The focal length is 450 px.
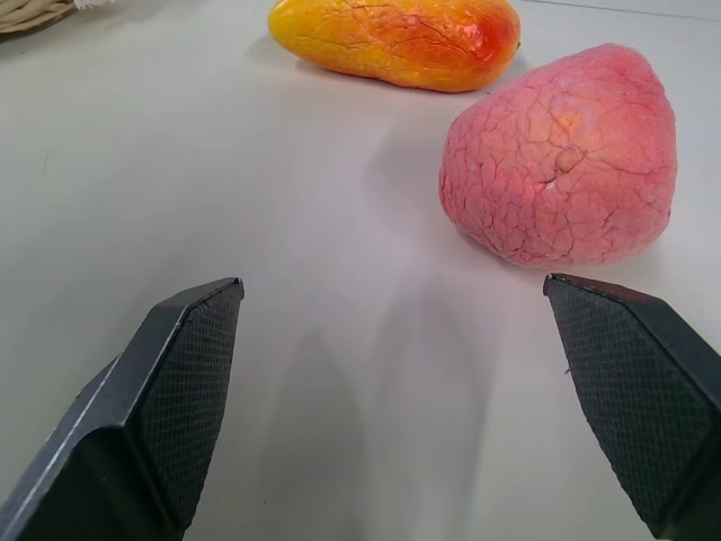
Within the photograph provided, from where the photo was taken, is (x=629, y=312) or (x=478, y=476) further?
(x=478, y=476)

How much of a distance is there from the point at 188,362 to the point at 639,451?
0.237 ft

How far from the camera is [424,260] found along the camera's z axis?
5.92 inches

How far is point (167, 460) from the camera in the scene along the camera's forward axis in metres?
0.063

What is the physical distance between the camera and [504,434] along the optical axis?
11.3 centimetres

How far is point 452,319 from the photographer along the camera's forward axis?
0.445 ft

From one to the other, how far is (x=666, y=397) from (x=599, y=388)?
1.7 cm

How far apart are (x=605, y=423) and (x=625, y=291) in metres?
0.024

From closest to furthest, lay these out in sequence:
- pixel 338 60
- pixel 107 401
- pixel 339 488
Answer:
1. pixel 107 401
2. pixel 339 488
3. pixel 338 60

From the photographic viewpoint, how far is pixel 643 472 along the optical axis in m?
0.068

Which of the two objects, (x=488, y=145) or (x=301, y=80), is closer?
(x=488, y=145)

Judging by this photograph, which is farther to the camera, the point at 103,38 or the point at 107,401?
the point at 103,38

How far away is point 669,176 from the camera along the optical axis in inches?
4.52

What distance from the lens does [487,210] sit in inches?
5.10

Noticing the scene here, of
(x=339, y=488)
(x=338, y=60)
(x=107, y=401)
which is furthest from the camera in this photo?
(x=338, y=60)

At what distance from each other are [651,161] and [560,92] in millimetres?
29

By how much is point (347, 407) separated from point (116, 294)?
0.267 ft

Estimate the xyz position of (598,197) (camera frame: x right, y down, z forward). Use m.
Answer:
(0.063, -0.019, 0.114)

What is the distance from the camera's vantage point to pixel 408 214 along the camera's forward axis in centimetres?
16.5

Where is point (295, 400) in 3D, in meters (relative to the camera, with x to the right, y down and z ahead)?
(-0.016, 0.034, 0.116)

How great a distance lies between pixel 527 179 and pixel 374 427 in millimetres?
76

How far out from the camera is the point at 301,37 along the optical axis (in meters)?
0.207

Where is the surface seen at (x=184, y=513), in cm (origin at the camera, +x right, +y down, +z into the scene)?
(-2.6, 3.7, 6.7)
